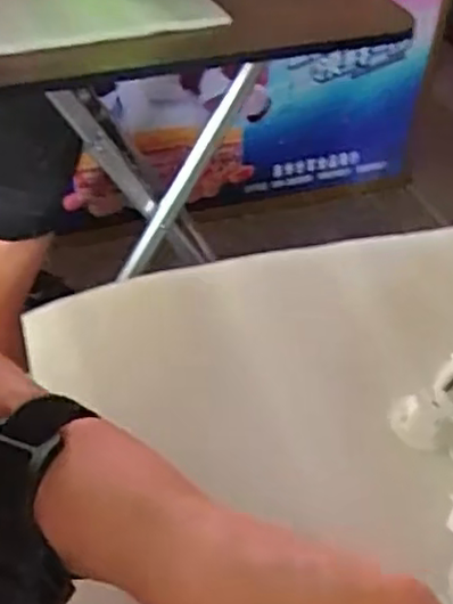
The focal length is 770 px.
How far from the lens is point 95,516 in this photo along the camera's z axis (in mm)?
265

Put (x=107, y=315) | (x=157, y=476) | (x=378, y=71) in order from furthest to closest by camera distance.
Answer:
(x=378, y=71)
(x=107, y=315)
(x=157, y=476)

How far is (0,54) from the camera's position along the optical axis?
0.771 metres

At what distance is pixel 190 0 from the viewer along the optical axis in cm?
88.3

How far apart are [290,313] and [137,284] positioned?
0.309 feet

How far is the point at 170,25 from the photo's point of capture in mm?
821

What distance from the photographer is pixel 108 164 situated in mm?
989

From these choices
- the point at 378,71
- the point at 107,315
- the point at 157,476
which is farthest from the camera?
the point at 378,71

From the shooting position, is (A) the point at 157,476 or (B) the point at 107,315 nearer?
(A) the point at 157,476

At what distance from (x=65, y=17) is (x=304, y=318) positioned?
54.2cm

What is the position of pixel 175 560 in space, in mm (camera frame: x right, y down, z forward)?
(-16, 80, 239)

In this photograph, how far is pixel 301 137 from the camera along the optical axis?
167.8 centimetres

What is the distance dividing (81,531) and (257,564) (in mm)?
72

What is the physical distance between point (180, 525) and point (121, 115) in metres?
1.289

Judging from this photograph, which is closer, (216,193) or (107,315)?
(107,315)

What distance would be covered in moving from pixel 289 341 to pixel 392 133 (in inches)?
52.90

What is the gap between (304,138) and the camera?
1.686m

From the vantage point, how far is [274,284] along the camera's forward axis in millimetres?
459

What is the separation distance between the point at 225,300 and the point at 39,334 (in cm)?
11.3

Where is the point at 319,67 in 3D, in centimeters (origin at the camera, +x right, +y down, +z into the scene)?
(18.5, -47.0, 153.9)

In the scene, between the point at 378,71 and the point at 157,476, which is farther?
the point at 378,71

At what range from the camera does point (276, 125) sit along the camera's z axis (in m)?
1.604

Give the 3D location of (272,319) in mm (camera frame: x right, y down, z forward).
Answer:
(28, 11, 468)
